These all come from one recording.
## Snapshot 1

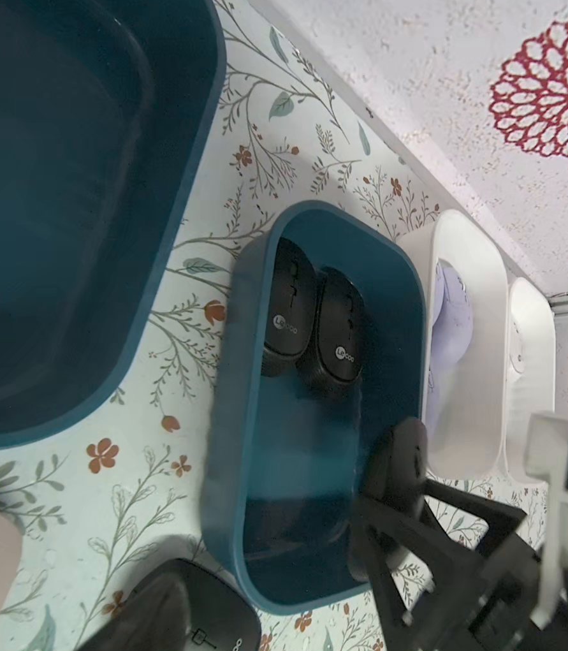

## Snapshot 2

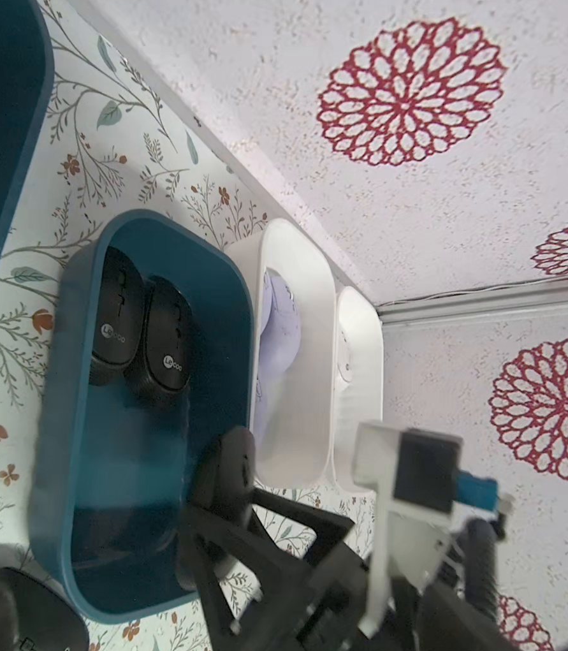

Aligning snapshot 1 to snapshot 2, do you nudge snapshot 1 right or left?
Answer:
left
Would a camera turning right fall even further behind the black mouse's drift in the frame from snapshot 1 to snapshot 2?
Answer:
yes
